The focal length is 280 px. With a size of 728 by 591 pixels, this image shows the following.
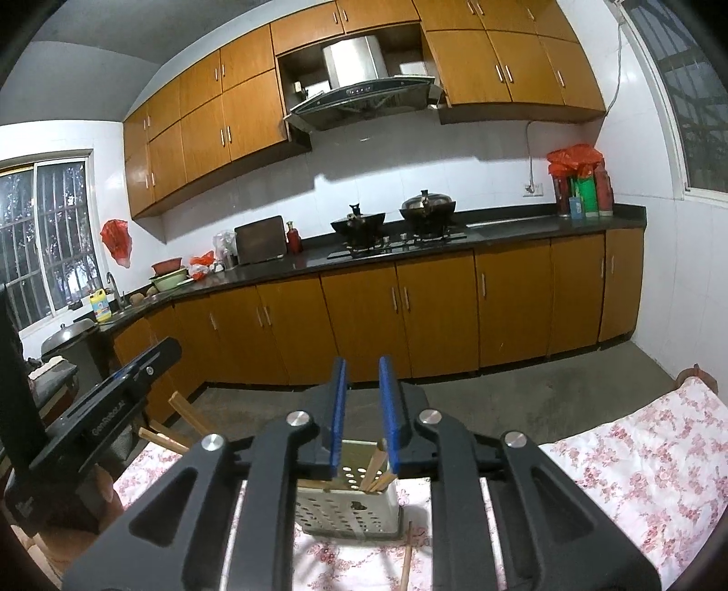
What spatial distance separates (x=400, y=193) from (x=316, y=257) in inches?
27.33

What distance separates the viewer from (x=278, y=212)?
75.22 inches

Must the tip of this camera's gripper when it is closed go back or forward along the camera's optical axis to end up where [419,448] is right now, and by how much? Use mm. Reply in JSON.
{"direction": "back", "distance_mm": 58}

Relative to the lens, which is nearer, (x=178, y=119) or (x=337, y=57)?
(x=337, y=57)

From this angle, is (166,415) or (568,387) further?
(166,415)

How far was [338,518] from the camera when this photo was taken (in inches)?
9.21

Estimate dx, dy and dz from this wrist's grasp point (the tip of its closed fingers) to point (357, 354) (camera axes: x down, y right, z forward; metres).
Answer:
(0.279, -0.027, 1.378)

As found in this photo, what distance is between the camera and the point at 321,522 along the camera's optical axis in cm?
24.6

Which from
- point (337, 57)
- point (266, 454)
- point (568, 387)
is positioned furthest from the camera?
point (337, 57)

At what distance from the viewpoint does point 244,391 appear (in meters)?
1.778

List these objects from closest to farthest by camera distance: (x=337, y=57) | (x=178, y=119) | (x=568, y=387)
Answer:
(x=568, y=387) < (x=337, y=57) < (x=178, y=119)

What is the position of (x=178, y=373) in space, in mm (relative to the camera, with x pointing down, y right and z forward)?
(543, -1287, 1600)

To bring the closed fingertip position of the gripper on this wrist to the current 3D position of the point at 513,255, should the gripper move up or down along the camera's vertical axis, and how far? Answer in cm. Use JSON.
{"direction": "up", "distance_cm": 23.3}

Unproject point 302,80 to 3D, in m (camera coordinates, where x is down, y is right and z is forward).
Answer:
(-1.559, -0.432, 1.541)

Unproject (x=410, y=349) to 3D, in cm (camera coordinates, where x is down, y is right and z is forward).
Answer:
(28.0, 25.6, 145.0)

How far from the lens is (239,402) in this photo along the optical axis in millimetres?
1657

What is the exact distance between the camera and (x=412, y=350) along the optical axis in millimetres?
1452

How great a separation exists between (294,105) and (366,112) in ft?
1.544

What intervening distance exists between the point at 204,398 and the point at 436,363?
164.2cm

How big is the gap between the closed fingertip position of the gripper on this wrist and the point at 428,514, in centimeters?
29.6

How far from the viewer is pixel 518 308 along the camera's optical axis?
4.170ft

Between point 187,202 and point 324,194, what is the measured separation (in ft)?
4.276

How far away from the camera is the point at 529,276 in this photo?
3.964 feet

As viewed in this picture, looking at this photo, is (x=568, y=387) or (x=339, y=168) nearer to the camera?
(x=568, y=387)

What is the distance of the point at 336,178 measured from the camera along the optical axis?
176.8 cm

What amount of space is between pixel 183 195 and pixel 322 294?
4.965 feet

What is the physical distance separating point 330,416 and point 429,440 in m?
0.031
